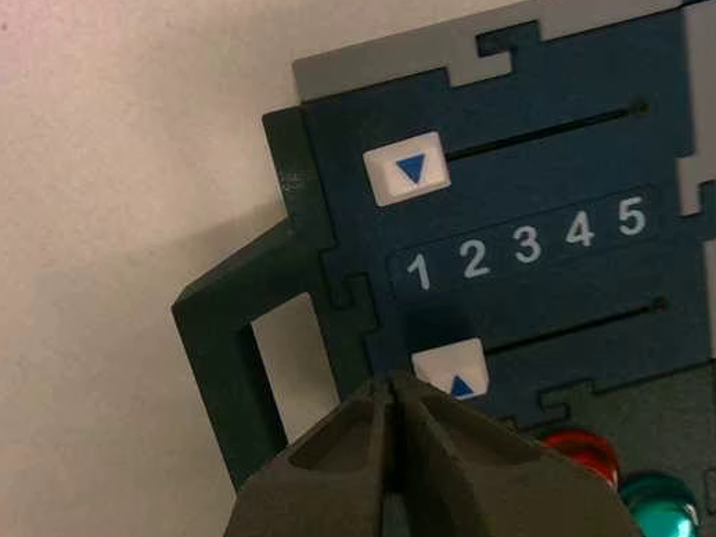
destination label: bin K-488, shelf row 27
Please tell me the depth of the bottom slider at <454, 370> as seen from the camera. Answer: approximately 16.1 cm
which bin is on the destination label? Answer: bin K-488
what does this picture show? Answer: a gripper over a dark board that has two white sliders, the numbers 1 to 5, and shiny red and green round pieces.
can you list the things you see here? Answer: dark board with a handle, two white sliders, printed numbers, red and green round pieces, gripper, pale surface
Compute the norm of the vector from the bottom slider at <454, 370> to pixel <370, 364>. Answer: approximately 2.3 cm
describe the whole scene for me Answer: a dark blue panel with puzzle-like edges sits on a pale surface, with a dark green handle on its left side. it has two white sliders with blue triangles on them, and the numbers 1 to 5 printed in between. dark gripper fingers reach in from the bottom, close to a shiny red piece and a shiny green one.
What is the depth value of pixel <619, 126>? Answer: approximately 15.8 cm
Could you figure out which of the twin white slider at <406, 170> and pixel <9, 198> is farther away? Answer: pixel <9, 198>
